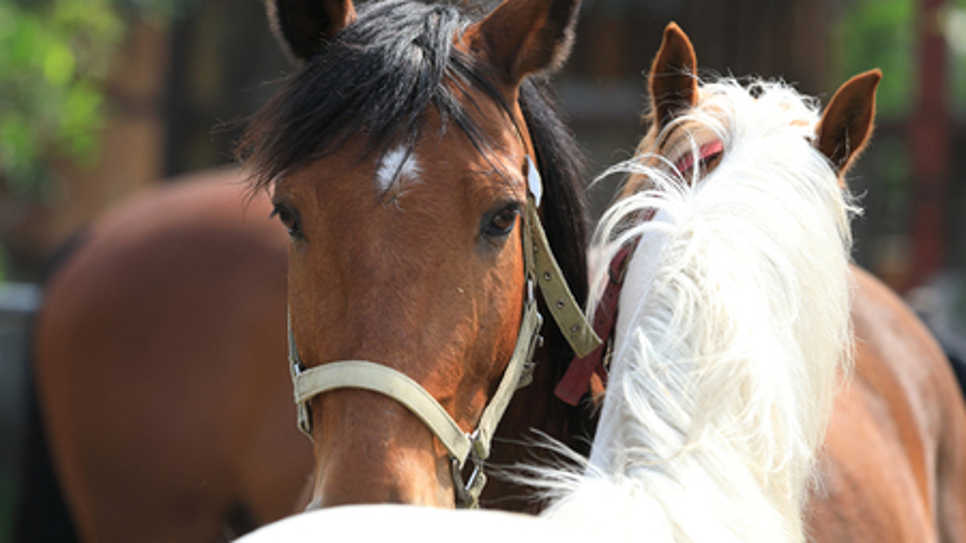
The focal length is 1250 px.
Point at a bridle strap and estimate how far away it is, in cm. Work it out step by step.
Location: (385, 387)
Endpoints: (305, 370), (471, 443)
Span in the image = sqrt((471 - 305)**2 + (443 - 370)**2) = 181 px
Actual span ~ 16.3 cm
Distance from the camera = focal length * actual span / span in the image = 1250 * 16.3 / 181 = 112.6 cm
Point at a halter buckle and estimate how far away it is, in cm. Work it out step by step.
Location: (475, 477)
Endpoints: (466, 507), (473, 432)
Span in the image = sqrt((473 - 466)**2 + (507 - 432)**2) = 75 px
Actual span ~ 7.3 cm
Distance from the camera = focal length * actual span / span in the image = 1250 * 7.3 / 75 = 121.7 cm
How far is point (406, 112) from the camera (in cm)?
120.6
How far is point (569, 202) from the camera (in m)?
1.398
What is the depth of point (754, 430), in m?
1.107
